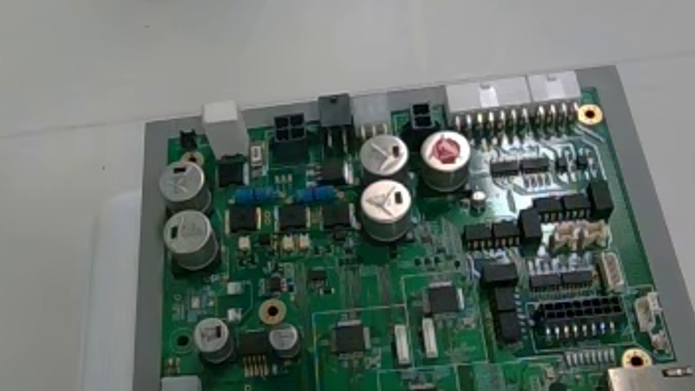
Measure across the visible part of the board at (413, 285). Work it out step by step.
Actual span ≈ 17.0 cm
Edges: (162, 299), (651, 272)
Apparent span = sqrt((651 - 162)^2 + (299 - 272)^2) = 490 px
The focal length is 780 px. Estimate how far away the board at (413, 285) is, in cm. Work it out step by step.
Distance from the camera = focal length * actual span / apparent span = 780 * 17.0 / 490 = 27.1 cm
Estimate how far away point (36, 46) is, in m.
0.563
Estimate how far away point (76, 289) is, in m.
0.455
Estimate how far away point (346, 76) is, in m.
0.507
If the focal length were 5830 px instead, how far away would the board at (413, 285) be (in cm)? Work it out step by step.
Distance from the camera = focal length * actual span / apparent span = 5830 * 17.0 / 490 = 202.3 cm
